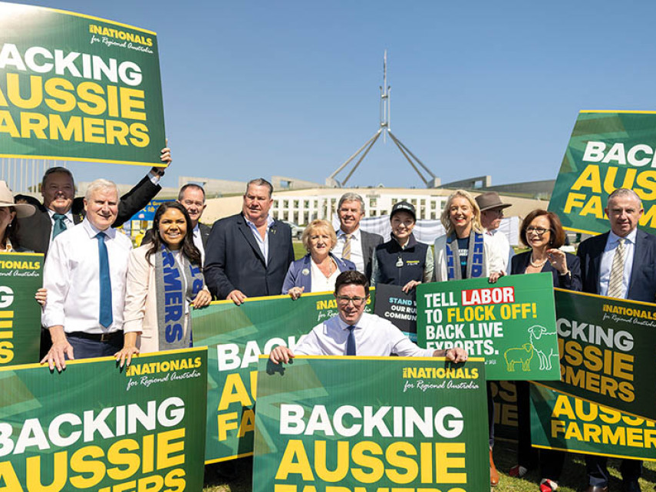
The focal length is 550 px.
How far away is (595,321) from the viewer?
420 cm

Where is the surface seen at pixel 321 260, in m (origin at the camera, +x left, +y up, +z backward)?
(0.05, -0.13, -4.89)

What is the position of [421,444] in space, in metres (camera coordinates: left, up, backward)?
(-0.59, -1.25, -3.47)

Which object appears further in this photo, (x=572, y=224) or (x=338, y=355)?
(x=572, y=224)

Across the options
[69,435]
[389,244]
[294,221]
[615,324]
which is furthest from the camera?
[294,221]

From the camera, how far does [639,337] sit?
4009mm

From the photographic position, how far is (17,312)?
383cm

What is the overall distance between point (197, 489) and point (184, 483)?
0.36 feet

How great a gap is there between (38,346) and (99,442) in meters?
0.98

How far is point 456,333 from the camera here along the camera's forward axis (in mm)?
4455

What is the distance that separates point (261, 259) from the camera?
4.98 meters

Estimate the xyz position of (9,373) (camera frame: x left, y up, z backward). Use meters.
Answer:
(1.87, -0.75, -3.21)

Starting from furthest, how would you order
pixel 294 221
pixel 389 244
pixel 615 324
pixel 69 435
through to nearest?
pixel 294 221 > pixel 389 244 > pixel 615 324 > pixel 69 435

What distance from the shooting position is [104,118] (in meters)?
4.40

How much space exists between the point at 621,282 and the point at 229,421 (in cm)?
333

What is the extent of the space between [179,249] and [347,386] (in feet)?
5.41

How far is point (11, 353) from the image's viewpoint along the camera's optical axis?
3.85 metres

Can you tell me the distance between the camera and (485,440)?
3475 mm

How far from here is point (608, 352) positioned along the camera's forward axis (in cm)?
414

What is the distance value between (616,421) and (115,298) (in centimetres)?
395

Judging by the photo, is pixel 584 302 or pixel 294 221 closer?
pixel 584 302

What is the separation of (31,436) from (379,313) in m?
2.70

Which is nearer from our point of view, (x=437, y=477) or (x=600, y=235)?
(x=437, y=477)
